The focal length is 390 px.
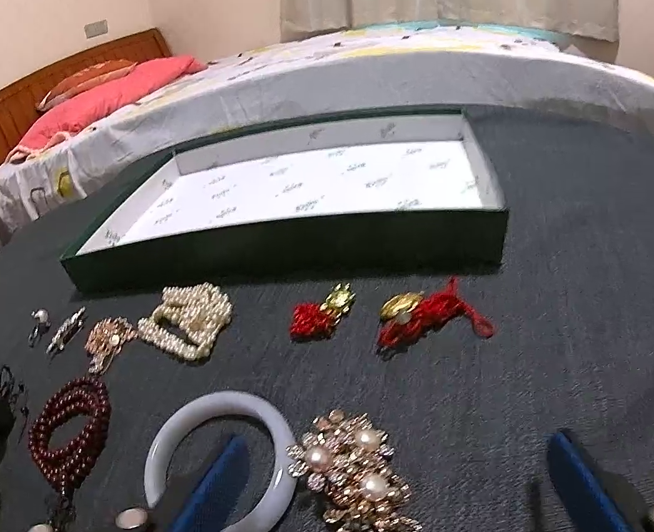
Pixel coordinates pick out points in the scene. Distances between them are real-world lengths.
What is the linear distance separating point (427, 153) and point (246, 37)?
206.6 cm

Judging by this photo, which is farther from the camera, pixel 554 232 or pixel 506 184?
pixel 506 184

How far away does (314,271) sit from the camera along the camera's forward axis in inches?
8.88

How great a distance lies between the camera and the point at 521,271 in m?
0.19

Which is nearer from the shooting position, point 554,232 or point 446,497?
point 446,497

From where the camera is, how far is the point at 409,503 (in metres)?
0.11

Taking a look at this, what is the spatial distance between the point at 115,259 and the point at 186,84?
1.04m

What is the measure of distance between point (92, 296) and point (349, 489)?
0.863 feet

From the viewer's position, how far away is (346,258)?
0.22m

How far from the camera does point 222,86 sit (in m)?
0.65

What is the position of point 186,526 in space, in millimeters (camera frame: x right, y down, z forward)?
(-34, 54, 66)

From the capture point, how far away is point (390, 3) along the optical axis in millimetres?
1547

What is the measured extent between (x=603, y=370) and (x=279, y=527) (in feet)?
0.49

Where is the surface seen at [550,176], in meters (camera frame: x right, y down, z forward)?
(0.187, -0.085, 0.286)

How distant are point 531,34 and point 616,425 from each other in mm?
1956

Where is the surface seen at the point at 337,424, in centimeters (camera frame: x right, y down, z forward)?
(0.3, 5.9, 13.6)

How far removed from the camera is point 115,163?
766mm

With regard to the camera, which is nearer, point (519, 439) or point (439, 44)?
point (519, 439)

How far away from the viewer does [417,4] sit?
1.51 m

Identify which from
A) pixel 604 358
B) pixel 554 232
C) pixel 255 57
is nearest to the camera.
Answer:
pixel 604 358

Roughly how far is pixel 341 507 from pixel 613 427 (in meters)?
0.11

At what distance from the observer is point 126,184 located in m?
0.51

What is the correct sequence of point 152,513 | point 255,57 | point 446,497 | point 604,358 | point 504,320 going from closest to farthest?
1. point 152,513
2. point 446,497
3. point 604,358
4. point 504,320
5. point 255,57
